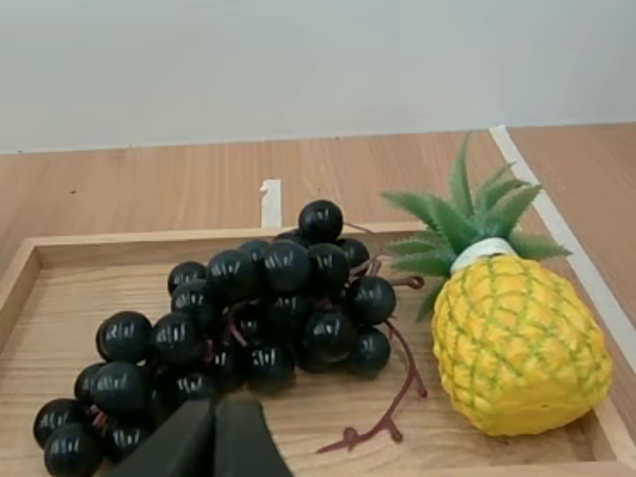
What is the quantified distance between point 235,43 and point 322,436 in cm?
28.4

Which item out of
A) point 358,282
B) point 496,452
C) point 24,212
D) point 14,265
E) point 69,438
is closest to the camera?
point 69,438

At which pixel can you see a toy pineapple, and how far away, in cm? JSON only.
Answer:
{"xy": [524, 346], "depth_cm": 22.0}

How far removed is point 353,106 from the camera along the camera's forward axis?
47.3cm

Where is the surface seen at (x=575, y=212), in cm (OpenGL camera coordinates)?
(15.2, 1.5, -39.7)

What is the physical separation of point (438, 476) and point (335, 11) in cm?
31.2

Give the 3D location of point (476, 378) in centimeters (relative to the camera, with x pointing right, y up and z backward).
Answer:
(5.3, -4.7, -22.5)

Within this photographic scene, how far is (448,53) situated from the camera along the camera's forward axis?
1.491 ft

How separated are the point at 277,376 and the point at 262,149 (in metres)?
0.24

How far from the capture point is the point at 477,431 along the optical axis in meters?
0.26

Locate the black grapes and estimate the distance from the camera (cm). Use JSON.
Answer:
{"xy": [223, 339], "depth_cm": 26.5}

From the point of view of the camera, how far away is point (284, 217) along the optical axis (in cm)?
40.0

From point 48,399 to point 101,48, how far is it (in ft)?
0.84

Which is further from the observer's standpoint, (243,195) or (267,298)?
(243,195)

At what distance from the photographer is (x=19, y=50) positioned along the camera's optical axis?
436mm

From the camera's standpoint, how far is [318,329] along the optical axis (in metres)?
0.26

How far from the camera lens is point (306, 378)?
28.0 cm

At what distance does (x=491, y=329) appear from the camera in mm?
227

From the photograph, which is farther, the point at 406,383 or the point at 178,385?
the point at 406,383
